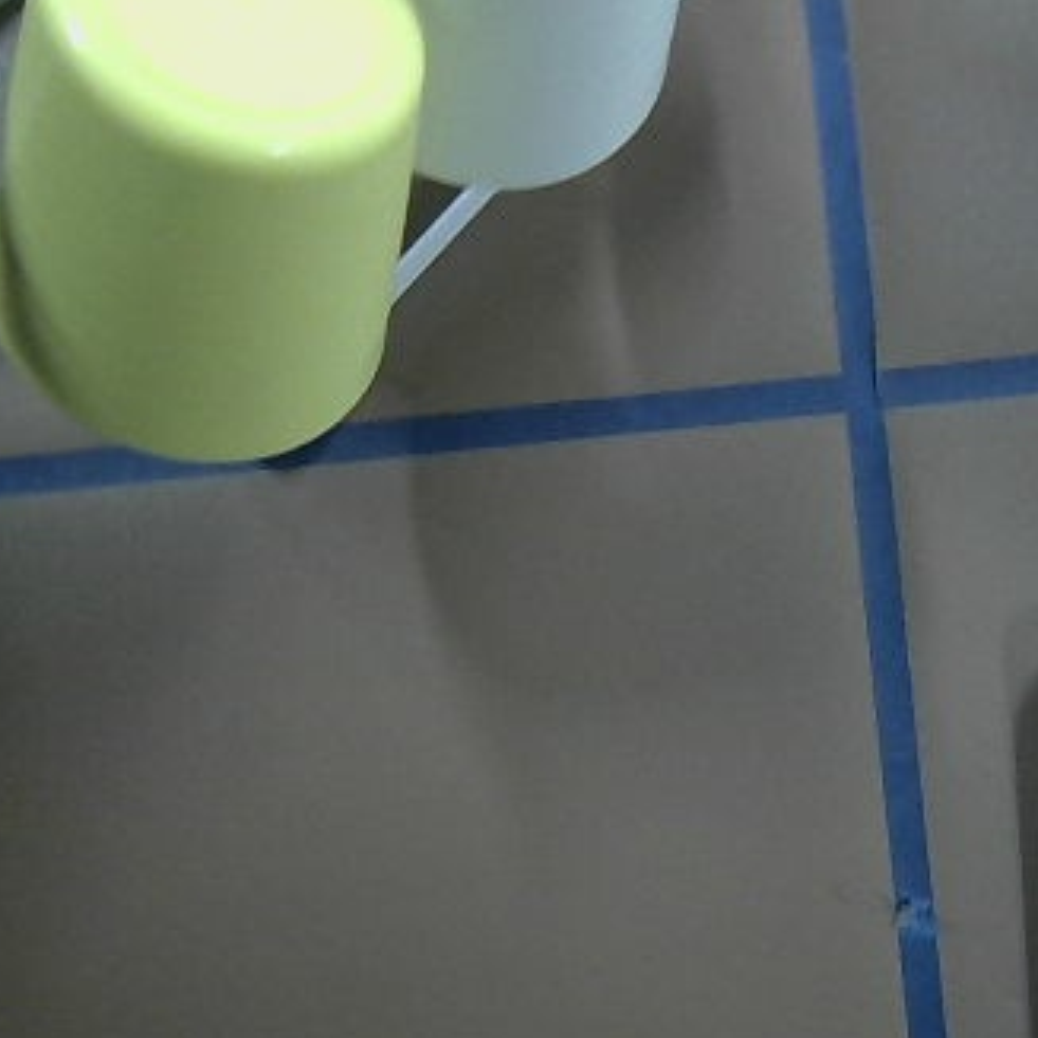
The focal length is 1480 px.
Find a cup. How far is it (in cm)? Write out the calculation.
Pixel: (192, 239)
Endpoints: (6, 157), (400, 223)
Apparent size = √((400 - 6)² + (223 - 157)²) = 399 px
Actual size ≈ 6.3 cm
Depth = focal length · actual size / apparent size = 1480 · 6.3 / 399 = 23.4 cm
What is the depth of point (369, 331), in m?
0.278
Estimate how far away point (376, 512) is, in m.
0.373
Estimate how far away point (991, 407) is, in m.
0.374
